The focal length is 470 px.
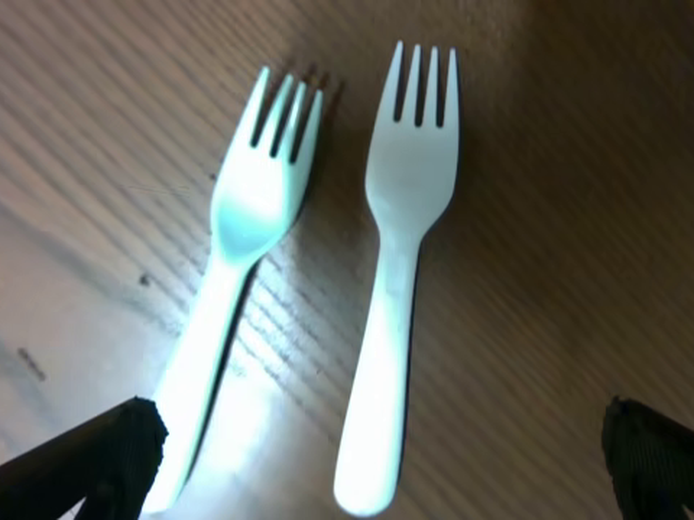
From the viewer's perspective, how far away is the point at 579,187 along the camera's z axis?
5.61 inches

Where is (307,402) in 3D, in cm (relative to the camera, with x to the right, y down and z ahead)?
(-1.4, 5.0, 16.7)

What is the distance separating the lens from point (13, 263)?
161mm

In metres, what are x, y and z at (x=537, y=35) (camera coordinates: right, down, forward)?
(0.056, -0.066, 0.133)

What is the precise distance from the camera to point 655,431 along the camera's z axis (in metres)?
0.074

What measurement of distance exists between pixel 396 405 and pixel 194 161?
0.343ft

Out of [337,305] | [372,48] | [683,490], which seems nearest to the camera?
[683,490]

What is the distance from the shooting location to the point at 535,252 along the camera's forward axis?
14.9cm

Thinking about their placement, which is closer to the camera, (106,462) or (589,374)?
(106,462)

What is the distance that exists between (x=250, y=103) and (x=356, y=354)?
0.287ft

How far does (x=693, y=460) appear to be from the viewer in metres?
0.065

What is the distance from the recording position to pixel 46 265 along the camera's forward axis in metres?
0.161

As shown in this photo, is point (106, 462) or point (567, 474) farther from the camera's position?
point (567, 474)

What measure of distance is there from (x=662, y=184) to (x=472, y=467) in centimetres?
11.7

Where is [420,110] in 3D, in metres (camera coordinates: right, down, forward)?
(0.022, -0.044, 0.138)

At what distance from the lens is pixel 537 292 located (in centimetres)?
15.2

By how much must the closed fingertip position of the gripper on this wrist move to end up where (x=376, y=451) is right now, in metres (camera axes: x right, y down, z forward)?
(0.005, 0.034, 0.071)

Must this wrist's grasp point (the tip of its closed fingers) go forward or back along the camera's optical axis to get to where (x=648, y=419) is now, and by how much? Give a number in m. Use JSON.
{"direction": "back", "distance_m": 0.018}

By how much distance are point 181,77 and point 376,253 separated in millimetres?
80

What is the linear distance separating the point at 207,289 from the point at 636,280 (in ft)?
0.462

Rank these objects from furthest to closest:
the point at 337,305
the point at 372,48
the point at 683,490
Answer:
the point at 337,305 → the point at 372,48 → the point at 683,490

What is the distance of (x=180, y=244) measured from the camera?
156 mm

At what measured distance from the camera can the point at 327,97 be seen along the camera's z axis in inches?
5.58

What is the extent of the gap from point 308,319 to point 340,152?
5.6cm

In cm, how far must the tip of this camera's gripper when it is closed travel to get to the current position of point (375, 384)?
6.6

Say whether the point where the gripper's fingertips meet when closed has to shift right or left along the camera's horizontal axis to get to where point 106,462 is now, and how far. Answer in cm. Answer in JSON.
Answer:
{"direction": "left", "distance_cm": 4.7}

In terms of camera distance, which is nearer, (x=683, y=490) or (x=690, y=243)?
(x=683, y=490)
